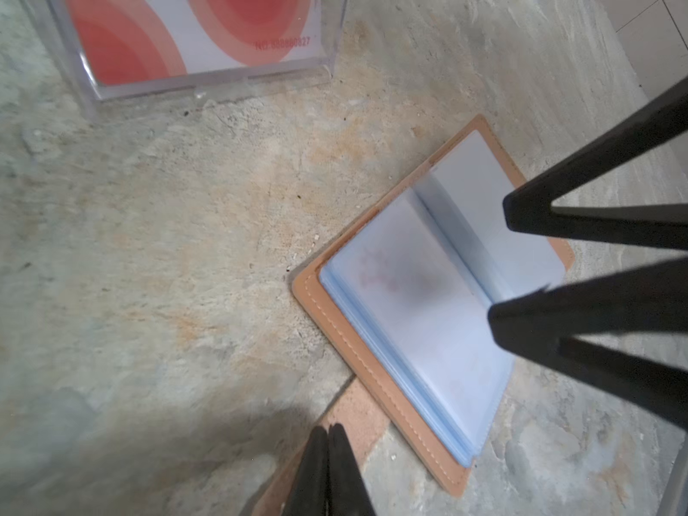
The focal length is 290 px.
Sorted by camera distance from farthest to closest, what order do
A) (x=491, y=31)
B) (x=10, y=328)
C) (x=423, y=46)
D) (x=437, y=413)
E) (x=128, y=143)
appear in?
1. (x=491, y=31)
2. (x=423, y=46)
3. (x=437, y=413)
4. (x=128, y=143)
5. (x=10, y=328)

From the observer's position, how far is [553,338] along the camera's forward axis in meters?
0.08

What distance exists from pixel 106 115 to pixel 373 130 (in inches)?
4.13

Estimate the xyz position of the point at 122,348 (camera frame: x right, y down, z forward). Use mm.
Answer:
(-59, 23, 72)

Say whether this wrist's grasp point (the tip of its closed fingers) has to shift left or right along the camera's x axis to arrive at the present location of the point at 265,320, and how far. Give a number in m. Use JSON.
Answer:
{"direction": "left", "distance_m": 0.021}

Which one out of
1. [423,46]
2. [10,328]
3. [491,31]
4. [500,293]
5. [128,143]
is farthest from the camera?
[491,31]

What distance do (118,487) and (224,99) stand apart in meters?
0.12

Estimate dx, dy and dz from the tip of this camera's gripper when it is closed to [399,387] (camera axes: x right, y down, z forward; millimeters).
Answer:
(26, -8, 17)

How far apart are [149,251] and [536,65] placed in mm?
337

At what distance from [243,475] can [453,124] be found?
0.19 m

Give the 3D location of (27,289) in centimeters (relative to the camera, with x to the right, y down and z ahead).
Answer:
(-7.8, 0.7, 6.6)

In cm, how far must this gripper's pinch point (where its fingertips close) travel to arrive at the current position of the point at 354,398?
1.4

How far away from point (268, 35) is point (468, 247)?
12.5cm

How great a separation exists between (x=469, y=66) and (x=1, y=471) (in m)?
0.28

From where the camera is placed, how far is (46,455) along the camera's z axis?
0.197ft

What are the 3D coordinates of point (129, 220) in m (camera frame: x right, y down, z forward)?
(-0.063, -0.010, 0.081)

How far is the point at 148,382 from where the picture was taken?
73 millimetres

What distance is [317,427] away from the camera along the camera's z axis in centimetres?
8.8

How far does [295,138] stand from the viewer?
0.12 metres

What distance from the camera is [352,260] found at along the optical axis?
0.363 ft

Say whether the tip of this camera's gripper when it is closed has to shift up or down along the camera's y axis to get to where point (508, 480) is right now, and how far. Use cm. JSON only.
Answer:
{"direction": "down", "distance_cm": 3.8}

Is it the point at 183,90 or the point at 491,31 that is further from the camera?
the point at 491,31

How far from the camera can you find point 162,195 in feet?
0.29

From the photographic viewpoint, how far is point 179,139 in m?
0.10

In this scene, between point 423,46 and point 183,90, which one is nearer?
point 183,90

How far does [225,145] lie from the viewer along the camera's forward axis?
0.10 metres

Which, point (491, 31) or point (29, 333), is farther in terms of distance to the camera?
point (491, 31)
